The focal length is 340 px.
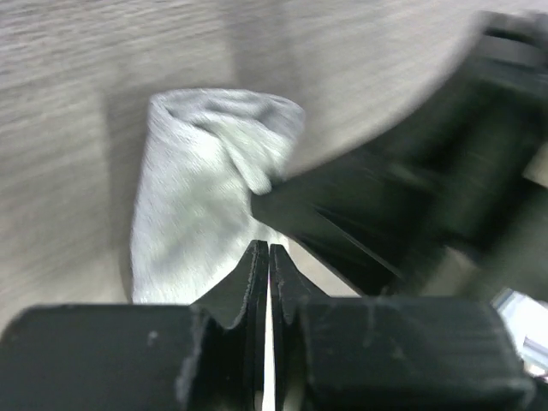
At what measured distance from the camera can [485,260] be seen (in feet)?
0.294

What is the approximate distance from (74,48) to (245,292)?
4.20 inches

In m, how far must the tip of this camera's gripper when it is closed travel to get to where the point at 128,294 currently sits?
0.071

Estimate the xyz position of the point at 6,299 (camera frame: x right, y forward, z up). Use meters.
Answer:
(-0.105, 0.130, -0.036)

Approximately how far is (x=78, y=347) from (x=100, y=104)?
0.121 m

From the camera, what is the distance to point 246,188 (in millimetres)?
160

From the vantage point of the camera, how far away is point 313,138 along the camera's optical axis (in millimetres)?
197

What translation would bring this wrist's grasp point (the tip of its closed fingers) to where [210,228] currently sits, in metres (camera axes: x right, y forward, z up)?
(-0.027, 0.006, 0.009)

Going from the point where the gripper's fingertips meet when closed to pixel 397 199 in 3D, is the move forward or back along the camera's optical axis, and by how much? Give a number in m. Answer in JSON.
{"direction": "back", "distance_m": 0.039}

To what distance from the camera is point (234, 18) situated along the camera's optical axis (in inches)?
5.85

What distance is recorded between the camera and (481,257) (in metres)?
0.090

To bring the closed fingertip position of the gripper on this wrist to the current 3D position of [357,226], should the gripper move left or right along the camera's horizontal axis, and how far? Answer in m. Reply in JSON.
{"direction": "right", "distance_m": 0.035}

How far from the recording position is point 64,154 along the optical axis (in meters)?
0.127

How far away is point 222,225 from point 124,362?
5.09 inches

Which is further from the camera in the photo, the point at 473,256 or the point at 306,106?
the point at 306,106

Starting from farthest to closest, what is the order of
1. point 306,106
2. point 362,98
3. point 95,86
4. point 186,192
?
point 362,98 → point 306,106 → point 186,192 → point 95,86

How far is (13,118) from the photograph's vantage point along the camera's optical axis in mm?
115

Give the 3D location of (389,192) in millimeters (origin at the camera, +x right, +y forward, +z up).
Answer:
(38, 110, 5)

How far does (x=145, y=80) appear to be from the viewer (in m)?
0.136

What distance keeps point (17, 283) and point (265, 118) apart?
124 millimetres

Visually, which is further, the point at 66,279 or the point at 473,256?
the point at 66,279

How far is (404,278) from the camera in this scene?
114 mm

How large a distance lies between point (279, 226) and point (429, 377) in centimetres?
12.7

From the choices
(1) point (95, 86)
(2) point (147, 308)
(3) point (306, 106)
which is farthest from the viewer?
(3) point (306, 106)

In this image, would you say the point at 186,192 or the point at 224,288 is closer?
the point at 224,288

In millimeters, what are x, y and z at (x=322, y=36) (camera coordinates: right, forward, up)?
(25, 179, 91)

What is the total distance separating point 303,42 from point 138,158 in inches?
4.02
